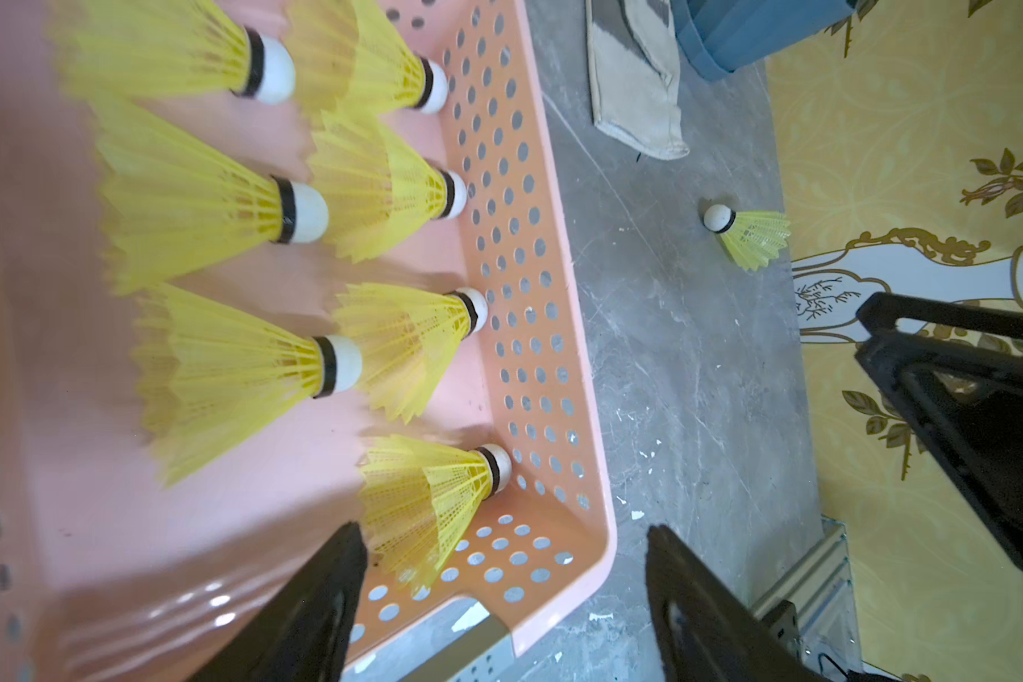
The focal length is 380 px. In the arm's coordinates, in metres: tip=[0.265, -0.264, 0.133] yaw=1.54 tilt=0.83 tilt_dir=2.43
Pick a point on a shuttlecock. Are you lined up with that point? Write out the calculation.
Shuttlecock: at (424, 491)
Where the gripper would land, going straight down: (360, 465)
Error right in the picture ≈ 0.021 m
Error up in the picture ≈ -0.008 m
Picture right, in the arm's axes = (cos(yaw), sin(yaw)) = (cos(1.54), sin(1.54)) = (0.031, 1.000)
Picture up, in the arm's axes = (-sin(yaw), cos(yaw)) = (-1.000, 0.031)
Move = error right · picture right + error up · picture up = 0.021 · (0.031, 1.000) + (-0.008) · (-1.000, 0.031) = (0.009, 0.021) m
Target = tip + move = (0.265, -0.264) + (0.009, 0.021) = (0.274, -0.243) m
Length of the move = √(0.009² + 0.021²) = 0.023 m
Lined up (within 0.02 m)? 0.023 ≥ 0.02, so no
